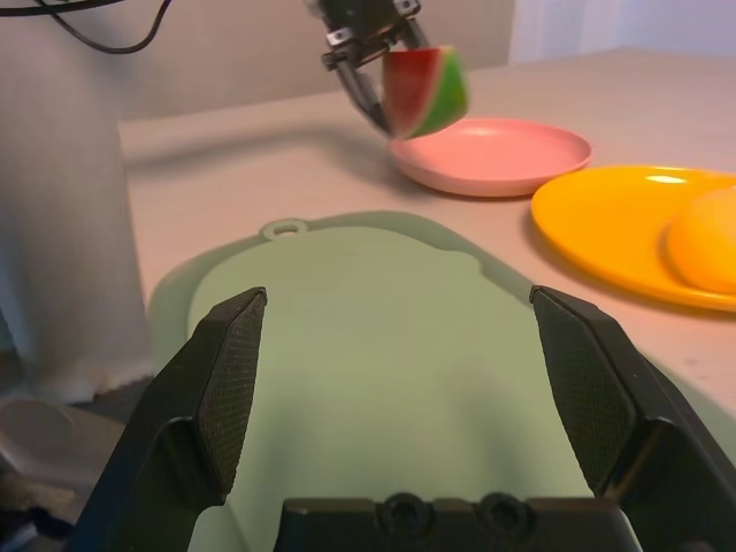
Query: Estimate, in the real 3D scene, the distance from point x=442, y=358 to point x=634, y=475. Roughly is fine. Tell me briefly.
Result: Around 6 inches.
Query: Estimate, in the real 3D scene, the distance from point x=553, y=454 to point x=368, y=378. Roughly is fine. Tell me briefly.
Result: Around 3 inches.
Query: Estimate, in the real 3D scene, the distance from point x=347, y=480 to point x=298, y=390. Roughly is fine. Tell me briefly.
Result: Around 2 inches.
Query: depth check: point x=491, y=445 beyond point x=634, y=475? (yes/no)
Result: yes
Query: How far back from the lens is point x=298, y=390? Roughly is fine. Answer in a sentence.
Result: It's 8 inches away.
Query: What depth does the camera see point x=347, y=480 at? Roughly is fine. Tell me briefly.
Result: Maybe 7 inches.
